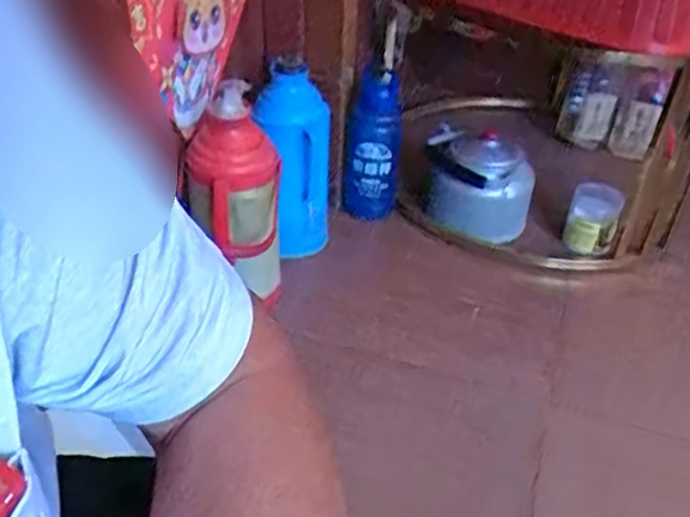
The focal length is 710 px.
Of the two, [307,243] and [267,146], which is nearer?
[267,146]

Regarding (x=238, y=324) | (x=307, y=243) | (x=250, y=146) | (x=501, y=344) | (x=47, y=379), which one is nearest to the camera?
(x=47, y=379)

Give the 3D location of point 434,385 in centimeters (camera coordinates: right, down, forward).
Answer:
(15.3, 21.9, 121.6)

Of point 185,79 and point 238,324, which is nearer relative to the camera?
point 238,324

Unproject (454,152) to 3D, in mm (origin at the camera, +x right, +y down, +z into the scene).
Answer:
(207, -200, 1335)

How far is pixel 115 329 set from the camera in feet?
0.867

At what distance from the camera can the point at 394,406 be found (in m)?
1.242

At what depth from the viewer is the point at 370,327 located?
132.0 centimetres

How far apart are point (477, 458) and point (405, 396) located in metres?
0.167

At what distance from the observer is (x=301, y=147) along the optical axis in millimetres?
1205

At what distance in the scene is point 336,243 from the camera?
1.454 m

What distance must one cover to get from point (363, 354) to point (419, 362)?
12.2 cm

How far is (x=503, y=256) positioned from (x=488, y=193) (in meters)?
0.144

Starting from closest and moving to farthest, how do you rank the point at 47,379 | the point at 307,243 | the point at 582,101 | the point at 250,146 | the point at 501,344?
the point at 47,379 < the point at 250,146 < the point at 501,344 < the point at 307,243 < the point at 582,101

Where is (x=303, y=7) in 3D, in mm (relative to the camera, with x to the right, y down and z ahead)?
(-70, -428, 1207)

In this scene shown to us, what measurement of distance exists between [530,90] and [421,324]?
0.640 m

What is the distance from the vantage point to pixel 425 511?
3.776ft

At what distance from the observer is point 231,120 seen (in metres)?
1.058

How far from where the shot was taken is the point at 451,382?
1.206m

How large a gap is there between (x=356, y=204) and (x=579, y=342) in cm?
50.2

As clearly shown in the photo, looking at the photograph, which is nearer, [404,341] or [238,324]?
[238,324]

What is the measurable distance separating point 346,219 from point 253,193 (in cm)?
39.8

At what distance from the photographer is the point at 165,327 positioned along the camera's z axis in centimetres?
27.9
